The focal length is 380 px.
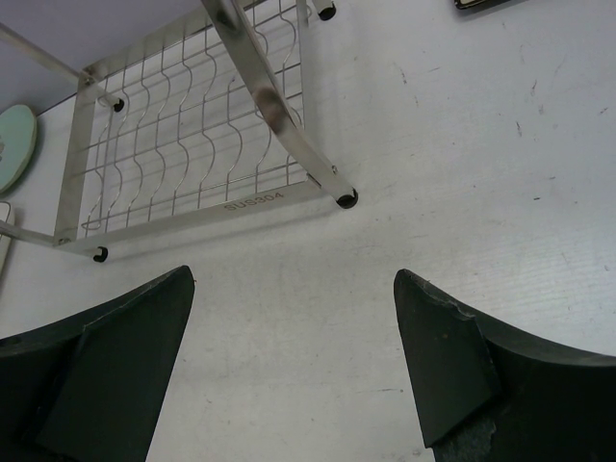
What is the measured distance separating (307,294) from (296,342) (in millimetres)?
49

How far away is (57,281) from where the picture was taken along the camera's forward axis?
57.9 cm

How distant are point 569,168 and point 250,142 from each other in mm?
342

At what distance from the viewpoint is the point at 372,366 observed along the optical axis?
1.124 feet

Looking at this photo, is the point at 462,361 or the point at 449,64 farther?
the point at 449,64

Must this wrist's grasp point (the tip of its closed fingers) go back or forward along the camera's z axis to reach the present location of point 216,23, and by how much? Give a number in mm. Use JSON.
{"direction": "forward", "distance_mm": 77}

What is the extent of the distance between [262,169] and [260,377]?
0.780 feet

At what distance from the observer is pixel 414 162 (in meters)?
0.38

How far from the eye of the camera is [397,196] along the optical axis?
0.38 m

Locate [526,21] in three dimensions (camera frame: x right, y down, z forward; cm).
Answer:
(21.3, -21.1, 36.5)

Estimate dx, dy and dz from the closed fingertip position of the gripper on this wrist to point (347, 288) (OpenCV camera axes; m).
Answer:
(0.045, 0.034, 0.223)

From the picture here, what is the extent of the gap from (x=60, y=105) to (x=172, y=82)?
0.997 ft

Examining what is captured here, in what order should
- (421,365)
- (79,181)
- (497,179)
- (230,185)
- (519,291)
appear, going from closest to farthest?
(421,365), (519,291), (497,179), (230,185), (79,181)

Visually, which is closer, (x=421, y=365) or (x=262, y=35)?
(x=421, y=365)

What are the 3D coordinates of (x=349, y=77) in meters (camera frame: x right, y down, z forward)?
(0.049, -0.186, 0.440)

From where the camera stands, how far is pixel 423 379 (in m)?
0.11

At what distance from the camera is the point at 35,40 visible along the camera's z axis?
61.2 centimetres

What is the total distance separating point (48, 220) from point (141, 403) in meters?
0.66

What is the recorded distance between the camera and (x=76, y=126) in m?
0.54

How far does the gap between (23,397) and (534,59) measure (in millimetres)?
437

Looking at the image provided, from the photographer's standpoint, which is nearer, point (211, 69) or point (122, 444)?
point (122, 444)

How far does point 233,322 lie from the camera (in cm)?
42.0

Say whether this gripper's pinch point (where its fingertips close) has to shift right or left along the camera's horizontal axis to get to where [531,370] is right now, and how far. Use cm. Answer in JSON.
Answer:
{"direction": "right", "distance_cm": 4.1}

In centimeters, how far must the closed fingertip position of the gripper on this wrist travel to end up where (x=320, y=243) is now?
25.1

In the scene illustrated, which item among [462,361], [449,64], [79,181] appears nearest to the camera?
[462,361]

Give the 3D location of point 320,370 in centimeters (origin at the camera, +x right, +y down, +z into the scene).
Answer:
(1.2, 12.8, 36.2)

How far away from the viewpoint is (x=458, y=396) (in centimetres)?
8.7
